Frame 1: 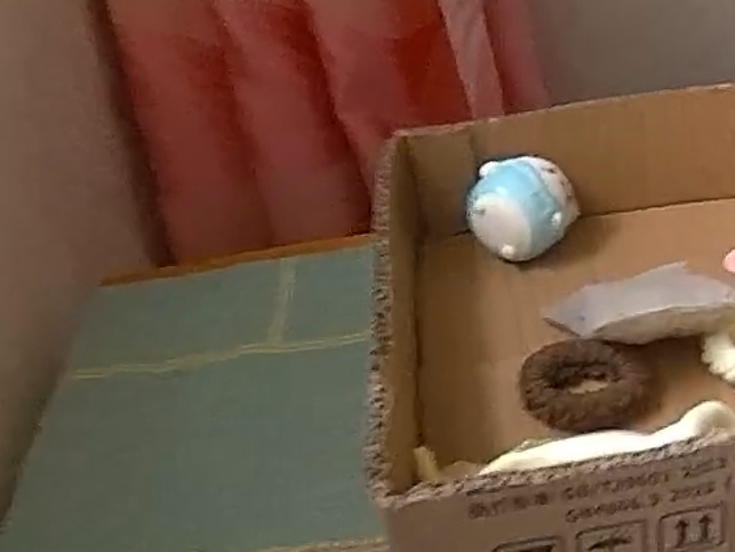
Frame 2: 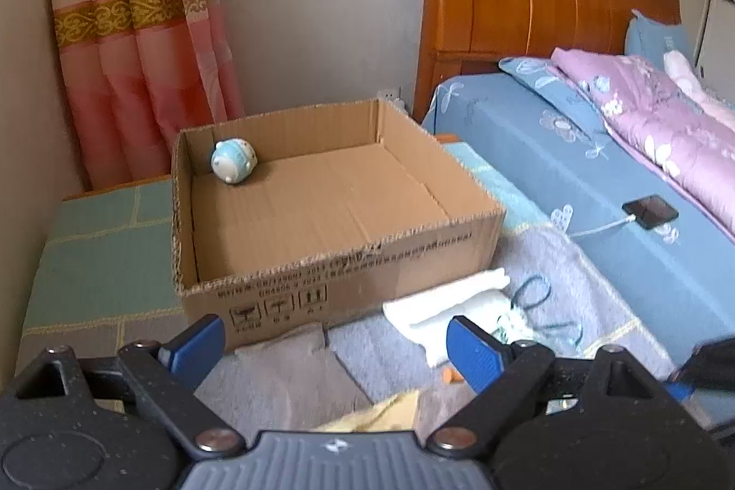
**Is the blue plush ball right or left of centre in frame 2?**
Left

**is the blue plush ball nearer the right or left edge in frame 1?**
Right

